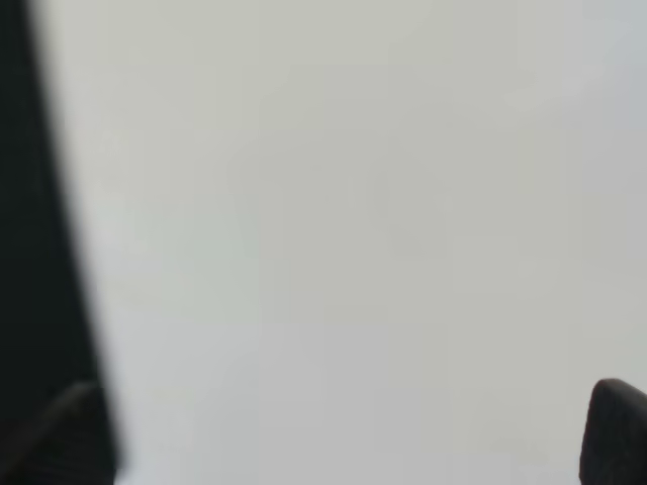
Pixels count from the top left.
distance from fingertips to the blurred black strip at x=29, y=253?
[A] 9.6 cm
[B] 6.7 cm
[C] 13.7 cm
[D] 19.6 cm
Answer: [D]
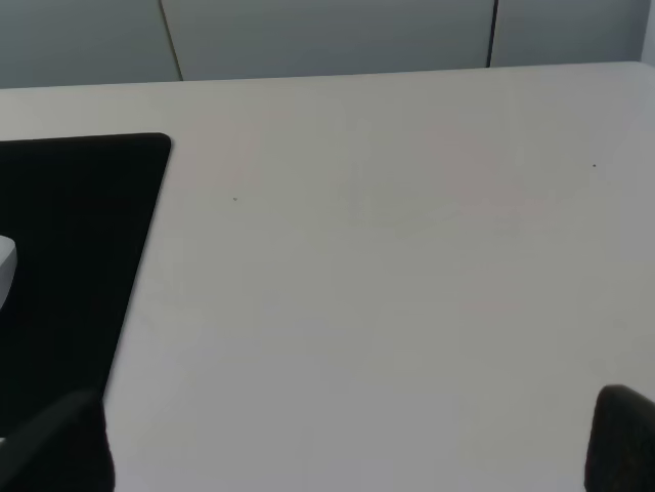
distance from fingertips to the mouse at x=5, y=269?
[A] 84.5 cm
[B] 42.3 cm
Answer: [B]
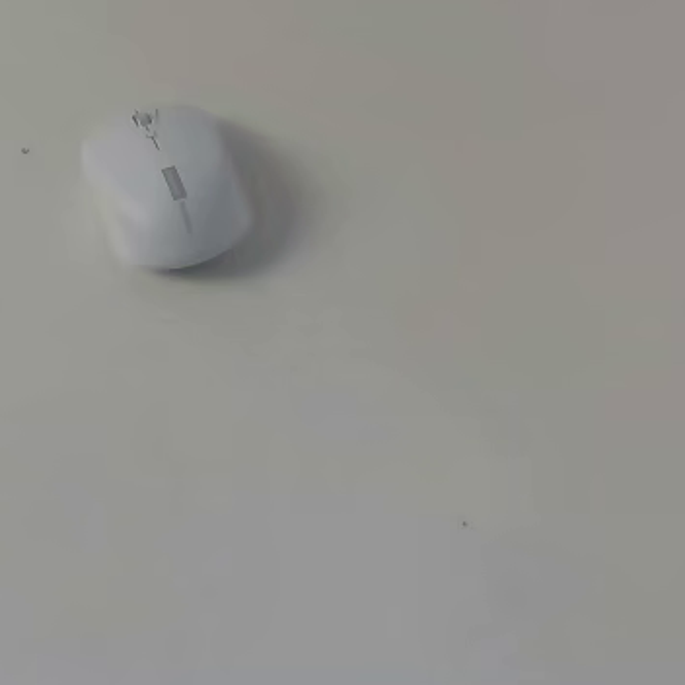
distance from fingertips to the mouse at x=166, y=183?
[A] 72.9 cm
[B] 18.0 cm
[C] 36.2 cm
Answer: [C]
